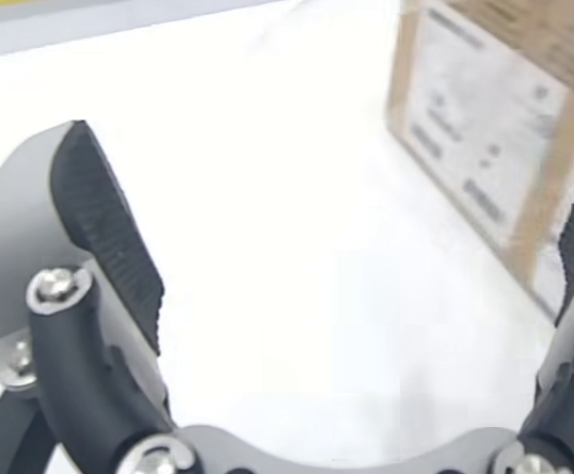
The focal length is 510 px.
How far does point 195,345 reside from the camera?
0.763 ft

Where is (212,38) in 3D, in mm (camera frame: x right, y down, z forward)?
(-61, -161, 403)

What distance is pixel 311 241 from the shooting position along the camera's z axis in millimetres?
268

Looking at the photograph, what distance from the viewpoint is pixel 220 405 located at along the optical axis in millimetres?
216

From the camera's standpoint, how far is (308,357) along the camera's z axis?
0.228 meters

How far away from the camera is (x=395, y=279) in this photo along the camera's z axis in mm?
251

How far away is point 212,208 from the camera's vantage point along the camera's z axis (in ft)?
0.929

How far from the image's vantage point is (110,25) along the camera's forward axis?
5.389 feet

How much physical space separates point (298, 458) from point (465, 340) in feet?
0.283

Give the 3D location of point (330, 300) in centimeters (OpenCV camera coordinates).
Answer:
(2.1, 2.9, 24.5)

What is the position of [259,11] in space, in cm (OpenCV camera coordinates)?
(-2.6, -20.2, 43.8)

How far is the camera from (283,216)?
0.279 meters

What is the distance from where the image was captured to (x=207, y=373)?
8.85 inches
